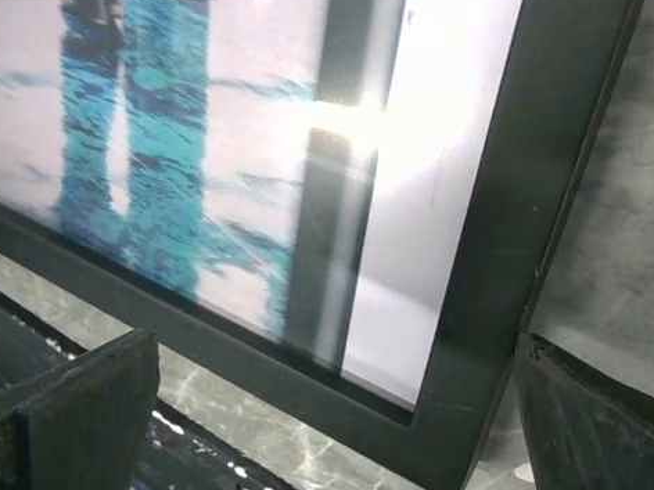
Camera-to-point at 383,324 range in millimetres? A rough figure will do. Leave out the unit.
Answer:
178
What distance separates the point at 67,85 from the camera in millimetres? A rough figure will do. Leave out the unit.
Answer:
213
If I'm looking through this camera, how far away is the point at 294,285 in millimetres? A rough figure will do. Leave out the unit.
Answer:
191
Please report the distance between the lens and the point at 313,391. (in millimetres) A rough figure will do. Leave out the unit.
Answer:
197
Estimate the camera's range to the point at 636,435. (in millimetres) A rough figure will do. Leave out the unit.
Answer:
79
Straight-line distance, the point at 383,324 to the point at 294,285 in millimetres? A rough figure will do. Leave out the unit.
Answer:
32
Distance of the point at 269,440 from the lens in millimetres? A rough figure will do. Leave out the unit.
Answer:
245
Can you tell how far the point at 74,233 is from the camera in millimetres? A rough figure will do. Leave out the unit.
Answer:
243
